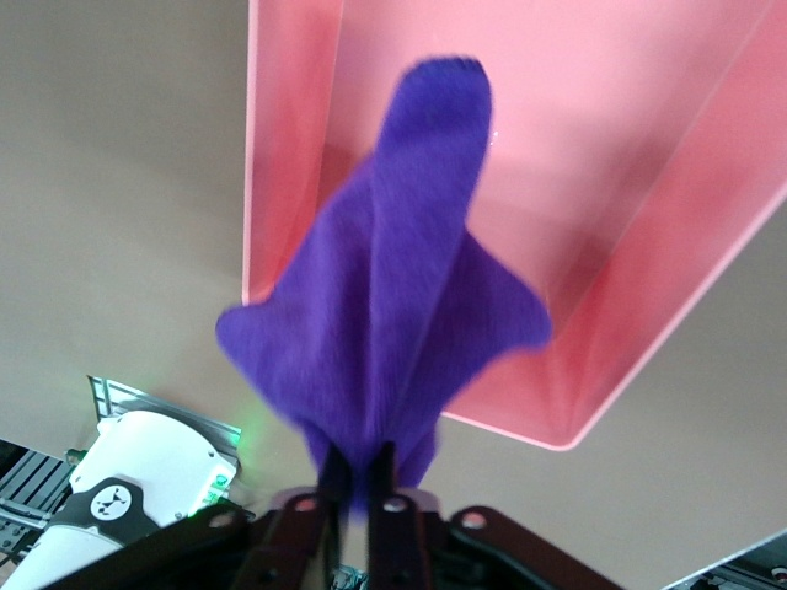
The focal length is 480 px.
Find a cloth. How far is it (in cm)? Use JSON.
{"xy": [389, 307], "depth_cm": 15.4}
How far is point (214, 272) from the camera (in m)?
0.434
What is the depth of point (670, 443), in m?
0.453
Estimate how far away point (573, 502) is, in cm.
54.4
